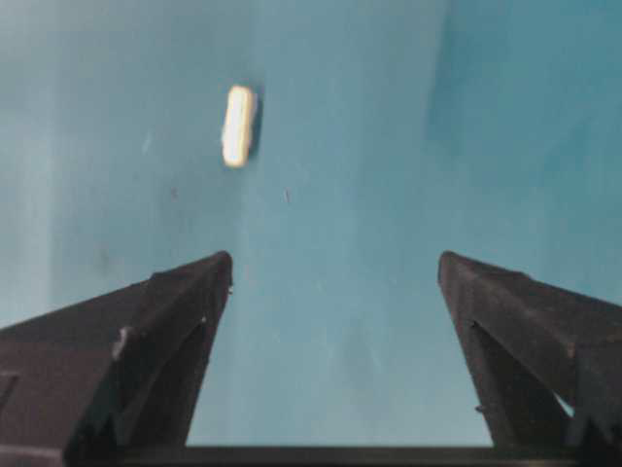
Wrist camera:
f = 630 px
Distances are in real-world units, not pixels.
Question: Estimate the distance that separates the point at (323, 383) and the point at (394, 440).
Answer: 1.3 inches.

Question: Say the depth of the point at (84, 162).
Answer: 8.9 inches.

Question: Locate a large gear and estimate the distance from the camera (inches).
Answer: I don't see the large gear anywhere in the frame.

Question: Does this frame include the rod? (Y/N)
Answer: Y.

